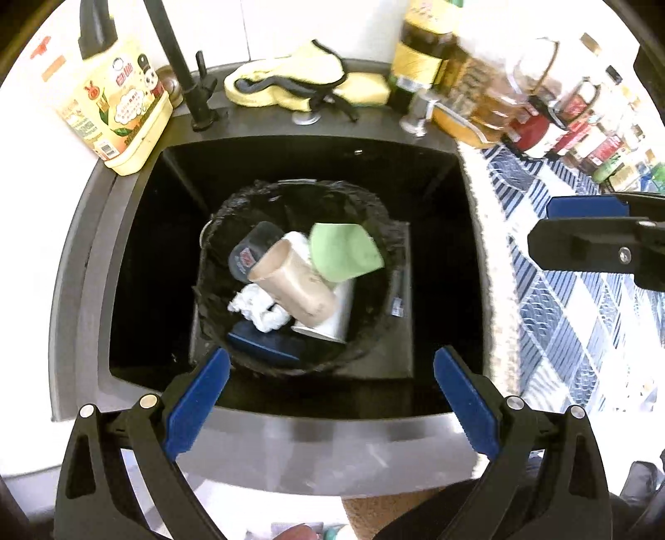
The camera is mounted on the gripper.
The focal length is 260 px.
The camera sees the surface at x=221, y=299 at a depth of 0.311 meters.
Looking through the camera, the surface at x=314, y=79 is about 0.249 meters away.
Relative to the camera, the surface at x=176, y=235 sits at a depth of 0.334 meters.
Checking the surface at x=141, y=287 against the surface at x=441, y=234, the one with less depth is the surface at x=141, y=287.
